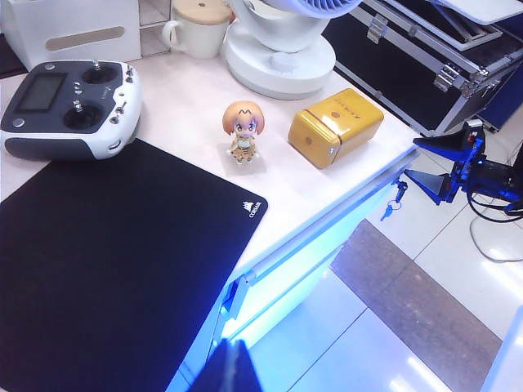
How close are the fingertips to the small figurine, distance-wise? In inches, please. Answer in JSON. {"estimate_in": 15.9}
